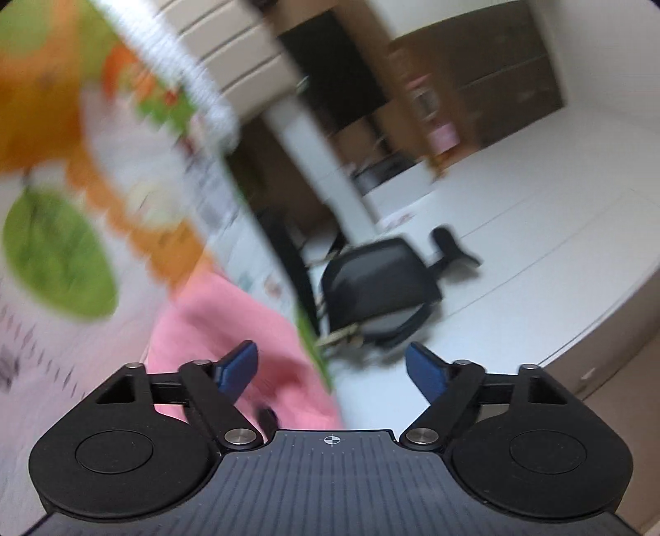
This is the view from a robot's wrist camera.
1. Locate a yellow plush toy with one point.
yellow plush toy not found
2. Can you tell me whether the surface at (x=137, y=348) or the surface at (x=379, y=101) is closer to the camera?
surface at (x=137, y=348)
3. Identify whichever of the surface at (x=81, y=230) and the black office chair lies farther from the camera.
black office chair
